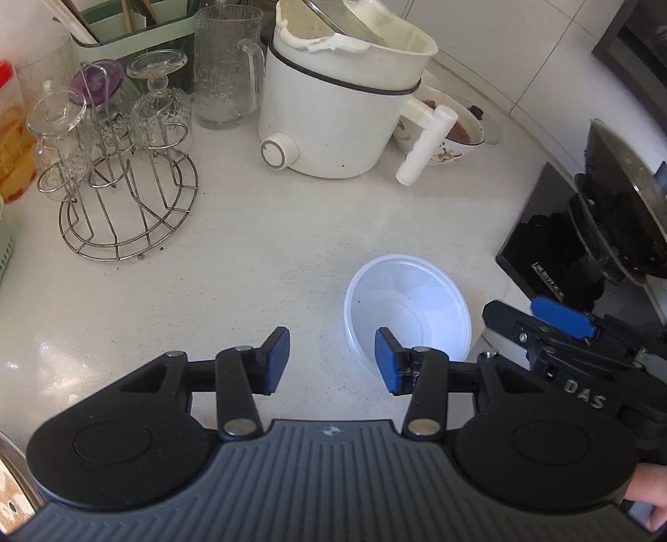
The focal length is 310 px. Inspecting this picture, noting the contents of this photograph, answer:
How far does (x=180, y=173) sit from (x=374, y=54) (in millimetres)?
229

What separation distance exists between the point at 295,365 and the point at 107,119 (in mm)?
272

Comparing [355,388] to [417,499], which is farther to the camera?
[355,388]

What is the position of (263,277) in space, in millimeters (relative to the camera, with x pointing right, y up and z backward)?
(-63, -14, -278)

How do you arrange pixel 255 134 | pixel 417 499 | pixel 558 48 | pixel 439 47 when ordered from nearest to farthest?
pixel 417 499 → pixel 255 134 → pixel 558 48 → pixel 439 47

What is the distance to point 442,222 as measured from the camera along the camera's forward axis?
0.378 metres

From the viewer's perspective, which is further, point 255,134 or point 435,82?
point 435,82

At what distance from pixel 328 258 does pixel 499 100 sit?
716 millimetres

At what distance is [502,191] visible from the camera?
0.463 m

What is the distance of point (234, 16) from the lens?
263 mm

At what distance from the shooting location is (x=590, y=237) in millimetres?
384

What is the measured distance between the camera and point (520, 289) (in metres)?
0.362

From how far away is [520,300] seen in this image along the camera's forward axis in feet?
1.157

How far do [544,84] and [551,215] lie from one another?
387mm

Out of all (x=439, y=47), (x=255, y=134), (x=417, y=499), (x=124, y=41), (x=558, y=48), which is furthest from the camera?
(x=439, y=47)

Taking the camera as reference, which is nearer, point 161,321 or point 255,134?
point 161,321

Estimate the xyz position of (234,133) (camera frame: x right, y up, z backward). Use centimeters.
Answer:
(-12.7, 16.4, -36.3)

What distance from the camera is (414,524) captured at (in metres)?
0.035

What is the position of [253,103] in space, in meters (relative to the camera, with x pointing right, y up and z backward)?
(-0.089, 0.176, -0.308)

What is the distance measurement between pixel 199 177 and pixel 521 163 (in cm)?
60.3

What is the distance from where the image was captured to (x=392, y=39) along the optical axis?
0.975 ft

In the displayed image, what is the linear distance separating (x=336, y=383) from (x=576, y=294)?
40.4 centimetres

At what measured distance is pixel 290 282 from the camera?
283mm
